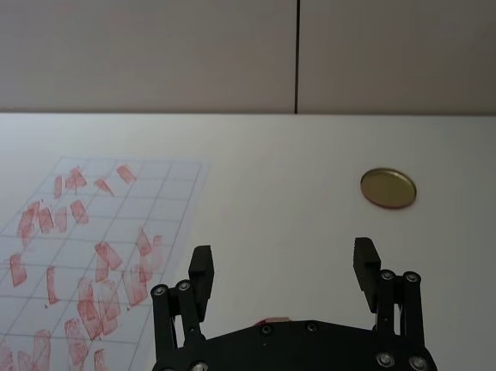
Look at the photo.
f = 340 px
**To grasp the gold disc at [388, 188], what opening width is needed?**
0.066 meters

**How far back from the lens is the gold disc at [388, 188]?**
0.401 meters

